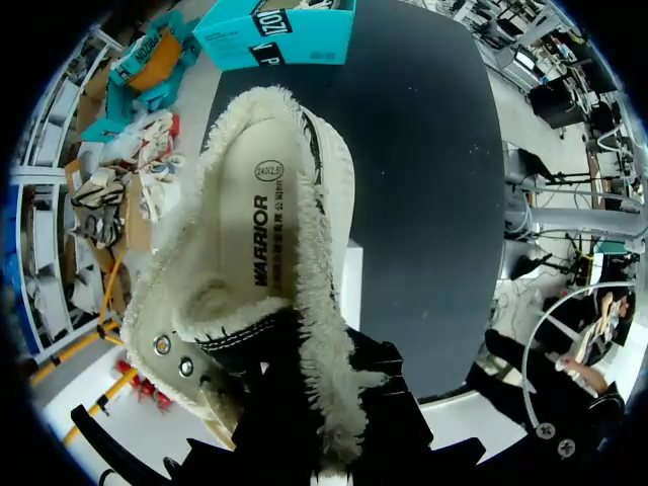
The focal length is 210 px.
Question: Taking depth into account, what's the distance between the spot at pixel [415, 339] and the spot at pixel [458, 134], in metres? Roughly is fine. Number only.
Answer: 0.46

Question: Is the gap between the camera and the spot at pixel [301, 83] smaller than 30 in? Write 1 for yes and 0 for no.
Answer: 1

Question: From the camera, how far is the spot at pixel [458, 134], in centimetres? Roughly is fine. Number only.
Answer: 35

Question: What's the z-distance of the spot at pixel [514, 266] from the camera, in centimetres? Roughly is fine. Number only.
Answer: 87

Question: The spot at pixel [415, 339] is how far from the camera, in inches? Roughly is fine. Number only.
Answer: 16

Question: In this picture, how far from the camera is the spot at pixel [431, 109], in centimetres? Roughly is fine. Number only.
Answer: 34

